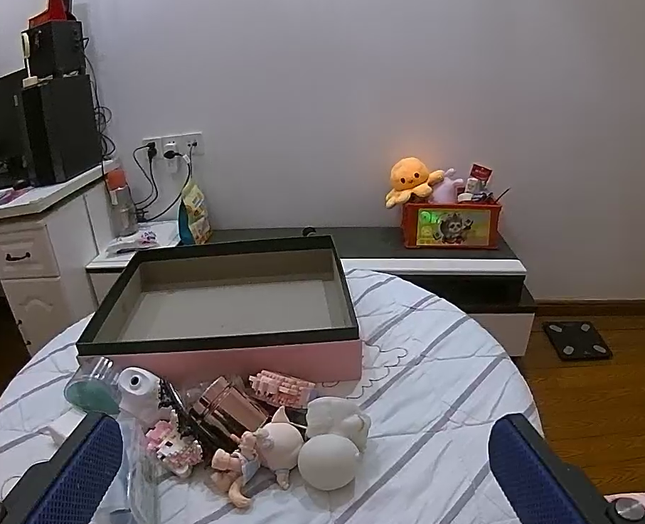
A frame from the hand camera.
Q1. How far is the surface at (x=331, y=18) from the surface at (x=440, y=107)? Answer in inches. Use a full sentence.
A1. The distance separating the surface at (x=331, y=18) and the surface at (x=440, y=107) is roughly 19.0 in.

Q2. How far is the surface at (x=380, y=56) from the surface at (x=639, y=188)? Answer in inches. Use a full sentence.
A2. The distance separating the surface at (x=380, y=56) and the surface at (x=639, y=188) is roughly 46.4 in.

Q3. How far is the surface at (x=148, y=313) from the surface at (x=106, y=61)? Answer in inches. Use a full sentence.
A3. The distance separating the surface at (x=148, y=313) and the surface at (x=106, y=61) is roughly 53.3 in.

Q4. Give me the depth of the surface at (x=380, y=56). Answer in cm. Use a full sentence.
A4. The surface at (x=380, y=56) appears at a camera distance of 137.2 cm.

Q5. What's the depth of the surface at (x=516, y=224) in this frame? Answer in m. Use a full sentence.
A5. In this image, the depth of the surface at (x=516, y=224) is roughly 1.578 m.

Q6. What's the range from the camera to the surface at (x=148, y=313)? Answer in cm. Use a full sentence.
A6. The distance from the camera to the surface at (x=148, y=313) is 51.7 cm.

